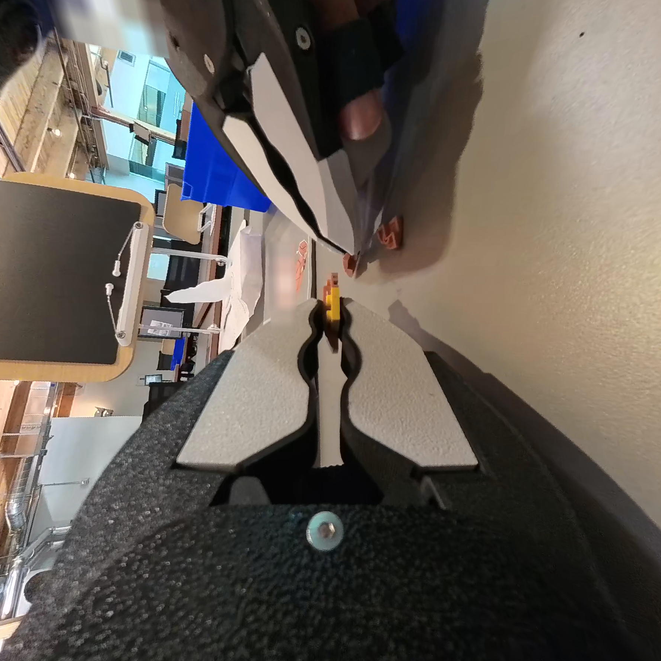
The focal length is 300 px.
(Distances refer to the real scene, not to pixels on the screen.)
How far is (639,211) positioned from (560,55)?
0.061m

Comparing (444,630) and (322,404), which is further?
(322,404)

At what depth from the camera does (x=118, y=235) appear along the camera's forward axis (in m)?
0.510

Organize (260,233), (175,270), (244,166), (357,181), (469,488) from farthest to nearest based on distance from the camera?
(175,270), (260,233), (244,166), (357,181), (469,488)

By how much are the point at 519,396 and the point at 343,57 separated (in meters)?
0.139

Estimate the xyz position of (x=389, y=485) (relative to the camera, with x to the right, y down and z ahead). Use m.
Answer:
(0.013, 0.035, 0.068)

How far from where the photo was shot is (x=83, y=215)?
0.502 meters

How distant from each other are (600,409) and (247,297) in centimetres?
32.7

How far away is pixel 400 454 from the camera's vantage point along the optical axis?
0.213 ft

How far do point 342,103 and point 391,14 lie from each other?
0.054m

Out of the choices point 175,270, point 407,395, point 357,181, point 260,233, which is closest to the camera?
point 407,395

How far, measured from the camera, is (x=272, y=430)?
7.0cm

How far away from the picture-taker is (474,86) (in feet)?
0.403

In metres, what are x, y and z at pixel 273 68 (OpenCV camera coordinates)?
(-0.021, -0.097, 0.110)

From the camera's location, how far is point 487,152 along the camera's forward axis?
0.113m

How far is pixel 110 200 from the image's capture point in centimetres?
51.7

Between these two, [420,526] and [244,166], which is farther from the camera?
[244,166]

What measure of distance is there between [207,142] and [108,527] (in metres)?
0.341

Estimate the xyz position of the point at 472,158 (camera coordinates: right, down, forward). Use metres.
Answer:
(0.056, -0.069, 0.120)

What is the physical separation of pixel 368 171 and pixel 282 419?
13.3 cm

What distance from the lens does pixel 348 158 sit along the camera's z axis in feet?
0.439

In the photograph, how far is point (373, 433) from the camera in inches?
2.73

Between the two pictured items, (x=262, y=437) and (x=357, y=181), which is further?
(x=357, y=181)
